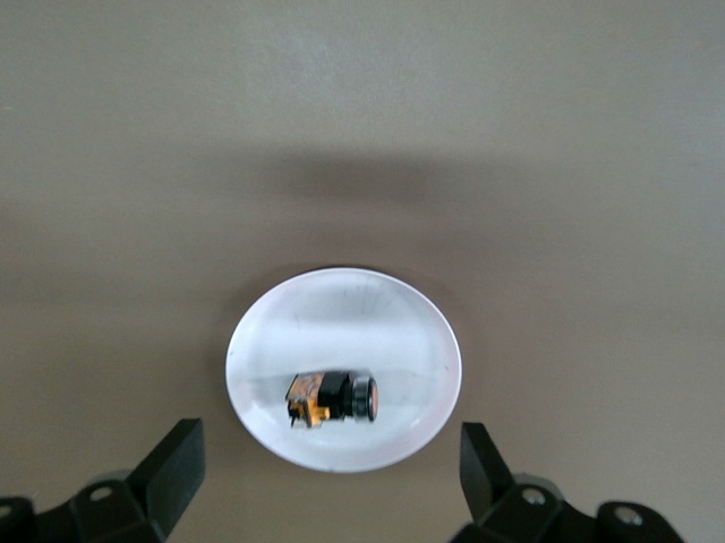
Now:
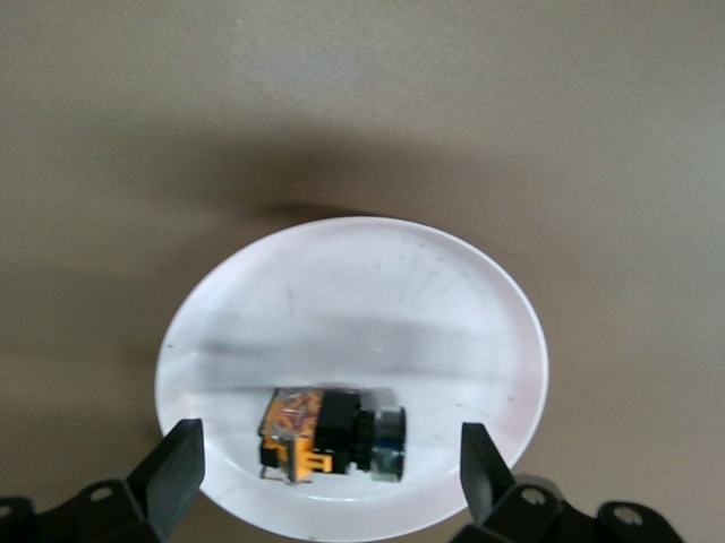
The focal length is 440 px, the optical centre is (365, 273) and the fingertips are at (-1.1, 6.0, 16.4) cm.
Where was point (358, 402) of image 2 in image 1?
[346, 377]
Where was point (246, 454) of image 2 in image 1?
[282, 415]
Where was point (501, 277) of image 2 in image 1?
[416, 294]
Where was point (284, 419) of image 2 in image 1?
[301, 390]
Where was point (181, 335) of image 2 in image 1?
[237, 347]
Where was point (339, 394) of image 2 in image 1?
[334, 373]
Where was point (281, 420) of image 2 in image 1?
[299, 391]
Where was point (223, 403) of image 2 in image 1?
[266, 385]
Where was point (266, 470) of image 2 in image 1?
[294, 420]
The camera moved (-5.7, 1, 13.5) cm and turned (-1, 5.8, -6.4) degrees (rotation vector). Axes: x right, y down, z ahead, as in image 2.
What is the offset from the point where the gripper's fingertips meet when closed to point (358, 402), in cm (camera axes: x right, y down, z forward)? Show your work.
Same point in image 1: (346, 377)
Lens distortion: small
With the camera's turn undone = (346, 377) rotated by (1, -5.8, 6.4) degrees = (290, 365)
Parallax in x = 290 - 358 = -68 px
Pixels from centre = 290 - 365 = -75 px
Depth = (focal length * move right - pixels from centre * move ahead) / parallax = (440 * (-5.7) - (-75) * 13.5) / (-68) = (-2508 - (-1012.5)) / (-68) = -1495.5 / (-68) = 22.0 cm
Right of the camera = (x - centre x) * depth / focal length = (358 - 365) * 22.0 / 440 = -0.3 cm
Down from the camera = (y - centre y) * depth / focal length = (402 - 273) * 22.0 / 440 = 6.5 cm
From the fingertips = (right, down, depth) - fingertips = (-0.3, 6.5, 22.0) - (-1.1, 6.0, 16.4) = (0.8, 0.5, 5.6) cm
Between the fingers? no
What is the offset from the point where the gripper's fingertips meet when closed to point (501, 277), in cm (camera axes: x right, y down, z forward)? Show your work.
Same point in image 1: (416, 294)
Lens distortion: small
With the camera's turn undone = (416, 294) rotated by (1, -5.8, 6.4) degrees = (369, 289)
Parallax in x = 369 - 501 = -132 px
Pixels from centre = 369 - 365 = 4 px
Depth = (focal length * move right - pixels from centre * move ahead) / parallax = (440 * (-5.7) - 4 * 13.5) / (-132) = (-2508 - 54) / (-132) = -2562 / (-132) = 19.4 cm
Right of the camera = (x - centre x) * depth / focal length = (501 - 365) * 19.4 / 440 = 6.0 cm
Down from the camera = (y - centre y) * depth / focal length = (277 - 273) * 19.4 / 440 = 0.2 cm
From the fingertips = (right, down, depth) - fingertips = (6.0, 0.2, 19.4) - (-1.1, 6.0, 16.4) = (7.1, -5.8, 3.0) cm
Between the fingers? no
